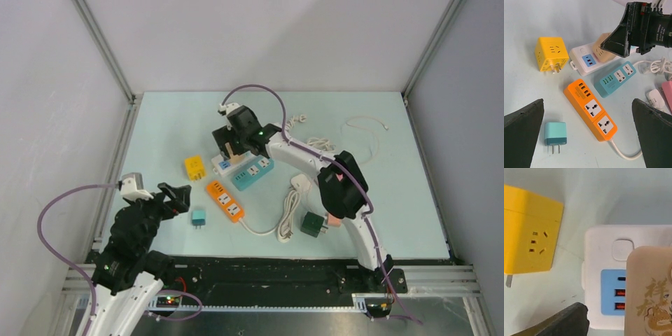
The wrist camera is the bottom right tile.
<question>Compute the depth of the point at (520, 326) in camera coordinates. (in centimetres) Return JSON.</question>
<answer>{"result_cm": 27.9}</answer>
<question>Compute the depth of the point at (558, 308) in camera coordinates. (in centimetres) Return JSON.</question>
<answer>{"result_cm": 26.6}</answer>
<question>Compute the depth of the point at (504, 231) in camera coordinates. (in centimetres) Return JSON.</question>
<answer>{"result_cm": 21.6}</answer>
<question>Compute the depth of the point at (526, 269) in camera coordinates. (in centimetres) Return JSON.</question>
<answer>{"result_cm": 23.2}</answer>
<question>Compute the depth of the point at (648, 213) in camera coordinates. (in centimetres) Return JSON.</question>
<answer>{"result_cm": 23.8}</answer>
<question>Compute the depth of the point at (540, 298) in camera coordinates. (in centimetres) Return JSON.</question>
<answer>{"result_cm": 27.3}</answer>
